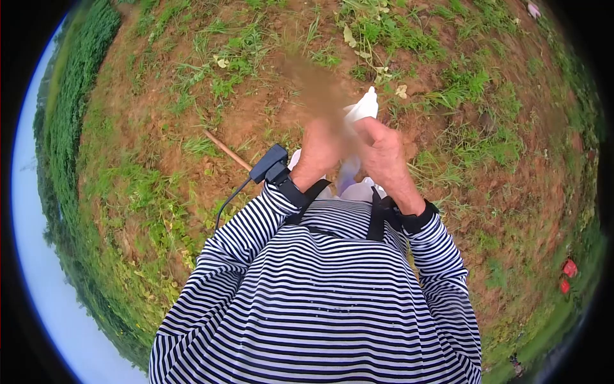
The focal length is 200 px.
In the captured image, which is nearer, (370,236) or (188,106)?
(370,236)

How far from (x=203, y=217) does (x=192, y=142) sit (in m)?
0.594

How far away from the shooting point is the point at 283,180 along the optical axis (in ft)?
0.985

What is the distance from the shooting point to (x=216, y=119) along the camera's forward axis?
1138 millimetres

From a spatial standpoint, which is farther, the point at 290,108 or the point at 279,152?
the point at 290,108

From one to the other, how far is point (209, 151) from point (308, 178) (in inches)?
46.00

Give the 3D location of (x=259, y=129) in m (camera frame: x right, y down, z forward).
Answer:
(-0.333, -0.359, 1.166)

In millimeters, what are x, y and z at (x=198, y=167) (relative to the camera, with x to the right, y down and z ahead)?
(-831, -145, 1256)

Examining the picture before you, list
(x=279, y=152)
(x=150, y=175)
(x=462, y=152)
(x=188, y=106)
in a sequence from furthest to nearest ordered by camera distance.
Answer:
(x=150, y=175), (x=188, y=106), (x=462, y=152), (x=279, y=152)

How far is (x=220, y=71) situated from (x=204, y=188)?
834 mm

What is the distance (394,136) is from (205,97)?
1293 mm

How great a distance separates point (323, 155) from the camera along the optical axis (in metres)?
0.290

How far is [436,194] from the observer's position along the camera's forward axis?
1031 millimetres

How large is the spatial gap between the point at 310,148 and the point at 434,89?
1097mm

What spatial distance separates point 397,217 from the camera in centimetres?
30.7

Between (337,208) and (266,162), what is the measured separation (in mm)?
165

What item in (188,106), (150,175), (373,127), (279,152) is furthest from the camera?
(150,175)

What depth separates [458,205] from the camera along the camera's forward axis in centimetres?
100.6

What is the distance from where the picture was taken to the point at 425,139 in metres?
1.038

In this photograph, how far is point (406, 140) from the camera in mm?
1053

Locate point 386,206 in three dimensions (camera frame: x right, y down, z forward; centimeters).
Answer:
(12.5, 3.2, 31.7)

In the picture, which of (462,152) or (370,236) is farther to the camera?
(462,152)

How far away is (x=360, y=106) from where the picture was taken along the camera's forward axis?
0.957 ft
